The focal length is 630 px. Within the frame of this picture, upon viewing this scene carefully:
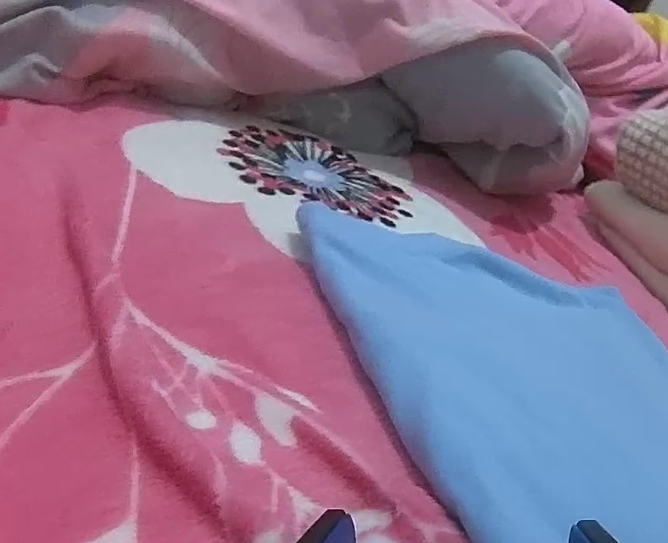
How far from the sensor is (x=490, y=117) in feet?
1.50

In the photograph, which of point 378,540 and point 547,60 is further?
point 547,60

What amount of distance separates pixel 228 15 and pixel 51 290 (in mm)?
239

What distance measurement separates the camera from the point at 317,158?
0.44m

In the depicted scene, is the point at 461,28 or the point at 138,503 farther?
the point at 461,28

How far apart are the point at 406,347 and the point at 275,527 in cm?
9.6

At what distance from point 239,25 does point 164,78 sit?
5.8 cm

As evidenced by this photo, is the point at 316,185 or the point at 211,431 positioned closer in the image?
the point at 211,431

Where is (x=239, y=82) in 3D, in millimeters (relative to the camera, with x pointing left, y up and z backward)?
(67, 127, -415)

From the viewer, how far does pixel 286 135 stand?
1.455 feet

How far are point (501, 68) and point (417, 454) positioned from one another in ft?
1.09

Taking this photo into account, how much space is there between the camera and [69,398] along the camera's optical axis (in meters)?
0.16

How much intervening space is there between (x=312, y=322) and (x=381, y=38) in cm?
25.3

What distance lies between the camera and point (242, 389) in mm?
193

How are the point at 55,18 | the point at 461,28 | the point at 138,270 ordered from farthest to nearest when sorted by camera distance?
the point at 461,28, the point at 55,18, the point at 138,270

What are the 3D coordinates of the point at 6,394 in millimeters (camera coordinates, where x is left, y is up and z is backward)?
(90, -28, -154)

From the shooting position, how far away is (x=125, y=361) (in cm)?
17.7

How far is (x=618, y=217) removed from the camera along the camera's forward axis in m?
0.57

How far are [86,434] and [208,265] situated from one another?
0.12m

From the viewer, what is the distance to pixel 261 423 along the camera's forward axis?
7.11 inches

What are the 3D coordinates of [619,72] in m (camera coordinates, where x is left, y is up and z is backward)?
(-0.319, 0.245, -0.669)

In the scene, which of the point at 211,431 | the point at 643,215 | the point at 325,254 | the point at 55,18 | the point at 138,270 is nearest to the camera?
the point at 211,431

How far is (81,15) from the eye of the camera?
0.35 metres
